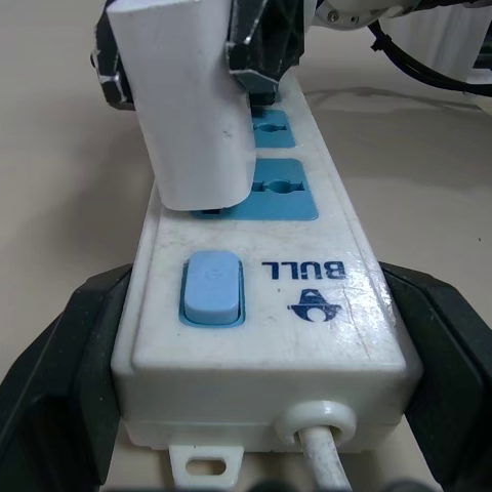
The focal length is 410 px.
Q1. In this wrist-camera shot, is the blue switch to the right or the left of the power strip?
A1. left

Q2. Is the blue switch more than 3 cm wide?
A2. no

